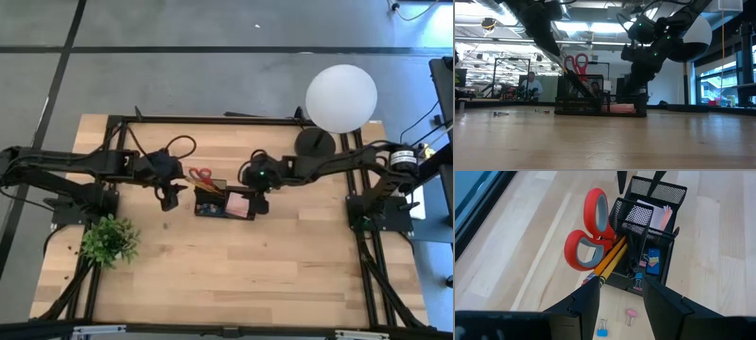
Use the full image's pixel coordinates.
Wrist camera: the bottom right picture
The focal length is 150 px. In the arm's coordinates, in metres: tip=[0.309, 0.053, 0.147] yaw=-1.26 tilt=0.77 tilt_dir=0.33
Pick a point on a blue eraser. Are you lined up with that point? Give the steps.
Blue eraser: pixel (653, 270)
Where the gripper would land if lowered vertically: (615, 307)
Gap right in the image: about 0.070 m
Gap up in the image: about 0.063 m
Image right, in the arm's axes = (cos(yaw), sin(yaw)) = (cos(-1.26), sin(-1.26)) = (0.306, -0.952)
Image up, in the arm's axes = (-sin(yaw), cos(yaw)) = (0.952, 0.306)
Move = gap right * image right + gap up * image up = 0.070 * (0.306, -0.952) + 0.063 * (0.952, 0.306) = (0.081, -0.047) m
Goal = tip + move = (0.309, 0.053) + (0.081, -0.047) = (0.390, 0.006) m
Distance to move = sqrt(0.081^2 + (-0.047)^2) = 0.094 m
Lined up (within 0.02 m)? 0.094 >= 0.02, so no
